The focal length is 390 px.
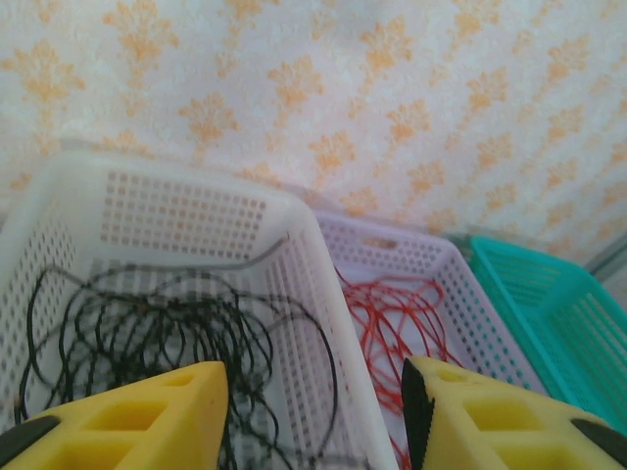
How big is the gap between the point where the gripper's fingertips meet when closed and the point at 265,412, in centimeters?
28.1

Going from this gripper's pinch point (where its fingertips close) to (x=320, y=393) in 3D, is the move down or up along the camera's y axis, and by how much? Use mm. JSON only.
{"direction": "down", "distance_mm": 97}

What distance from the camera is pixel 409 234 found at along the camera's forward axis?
1.774ft

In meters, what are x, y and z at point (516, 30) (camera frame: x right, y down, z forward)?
(0.216, -0.213, 0.397)

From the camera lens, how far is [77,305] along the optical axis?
1.128ft

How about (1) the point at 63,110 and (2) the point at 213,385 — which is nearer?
(2) the point at 213,385

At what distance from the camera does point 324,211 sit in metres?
0.494

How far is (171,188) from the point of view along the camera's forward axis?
39.8 cm

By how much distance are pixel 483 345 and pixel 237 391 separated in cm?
31.5

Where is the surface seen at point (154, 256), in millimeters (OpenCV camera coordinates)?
(-171, 22, 425)

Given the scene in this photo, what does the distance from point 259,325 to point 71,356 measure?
0.569 feet

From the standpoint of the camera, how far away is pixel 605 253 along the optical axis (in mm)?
732

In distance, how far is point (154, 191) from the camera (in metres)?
0.395

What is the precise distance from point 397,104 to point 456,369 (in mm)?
391

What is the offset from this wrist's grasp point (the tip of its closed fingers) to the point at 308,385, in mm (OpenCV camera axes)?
(-2, 97, 245)

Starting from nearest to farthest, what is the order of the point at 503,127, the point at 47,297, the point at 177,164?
the point at 47,297
the point at 177,164
the point at 503,127

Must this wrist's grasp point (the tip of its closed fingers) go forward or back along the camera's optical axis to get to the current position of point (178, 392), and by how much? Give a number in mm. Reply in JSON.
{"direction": "back", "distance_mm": 20}

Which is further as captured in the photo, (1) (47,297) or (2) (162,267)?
(2) (162,267)

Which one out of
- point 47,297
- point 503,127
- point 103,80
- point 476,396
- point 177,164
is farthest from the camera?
point 503,127

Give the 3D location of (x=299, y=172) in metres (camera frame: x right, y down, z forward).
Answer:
(-0.011, -0.075, 0.460)

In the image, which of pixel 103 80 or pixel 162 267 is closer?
pixel 103 80

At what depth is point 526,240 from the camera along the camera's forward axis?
66.0 centimetres

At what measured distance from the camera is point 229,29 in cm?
33.8

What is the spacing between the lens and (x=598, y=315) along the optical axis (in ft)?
1.958

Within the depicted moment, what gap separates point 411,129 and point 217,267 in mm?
280

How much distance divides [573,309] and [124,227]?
2.234ft

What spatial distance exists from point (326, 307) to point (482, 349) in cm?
25.5
